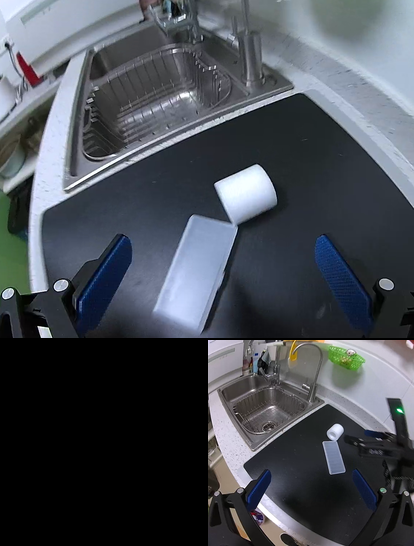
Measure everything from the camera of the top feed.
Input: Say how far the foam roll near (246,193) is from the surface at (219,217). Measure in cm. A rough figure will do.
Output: Around 5 centimeters.
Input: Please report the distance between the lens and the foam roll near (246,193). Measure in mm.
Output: Roughly 188 millimeters.
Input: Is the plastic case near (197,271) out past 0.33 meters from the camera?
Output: no
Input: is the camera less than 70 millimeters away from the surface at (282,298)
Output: no
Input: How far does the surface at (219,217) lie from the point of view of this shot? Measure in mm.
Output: 222 millimeters or so.
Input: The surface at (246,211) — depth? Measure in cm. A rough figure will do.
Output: Its depth is about 19 centimeters.
